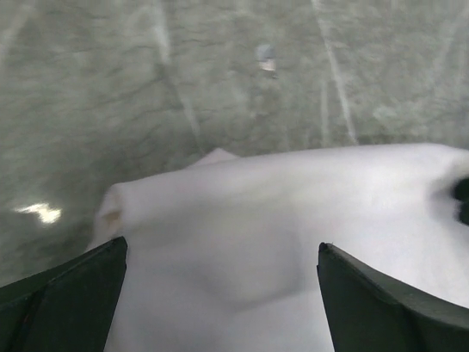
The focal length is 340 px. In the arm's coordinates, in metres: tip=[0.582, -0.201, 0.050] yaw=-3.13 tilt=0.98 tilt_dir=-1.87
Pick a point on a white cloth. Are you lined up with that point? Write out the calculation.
White cloth: at (220, 329)
Spot straight below the gripper: (209, 246)
Error right in the picture ≈ 0.007 m
Error up in the picture ≈ -0.040 m
Picture right, in the arm's axes = (cos(yaw), sin(yaw)) = (cos(-3.13), sin(-3.13)) = (-1.000, -0.012)
Picture up, in the arm's axes = (-sin(yaw), cos(yaw)) = (0.012, -1.000)
Move = error right × picture right + error up × picture up = 0.007 × (-1.000, -0.012) + (-0.040) × (0.012, -1.000) = (-0.007, 0.040) m
Target = tip + move = (0.582, -0.201) + (-0.007, 0.040) = (0.575, -0.161) m
Distance to move = √((-0.007)² + 0.040²) = 0.041 m
Lined up (within 0.02 m)? 0.041 ≥ 0.02, so no
